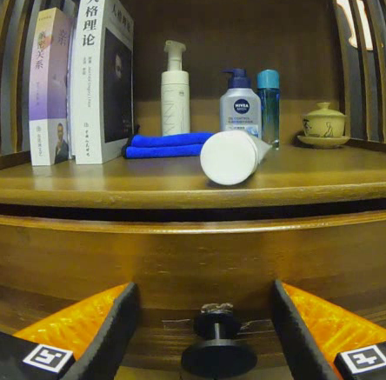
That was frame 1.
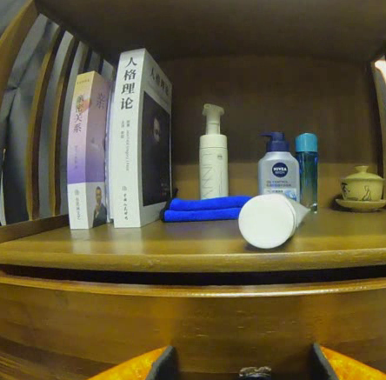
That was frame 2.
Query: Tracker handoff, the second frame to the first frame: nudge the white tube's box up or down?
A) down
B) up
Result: B)
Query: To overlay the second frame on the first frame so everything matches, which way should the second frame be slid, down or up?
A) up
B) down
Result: A)
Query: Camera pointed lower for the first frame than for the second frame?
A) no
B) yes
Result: B)
